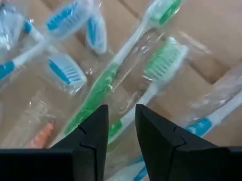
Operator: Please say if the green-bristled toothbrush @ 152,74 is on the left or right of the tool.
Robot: right
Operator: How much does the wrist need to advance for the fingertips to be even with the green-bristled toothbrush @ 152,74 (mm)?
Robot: roughly 16 mm
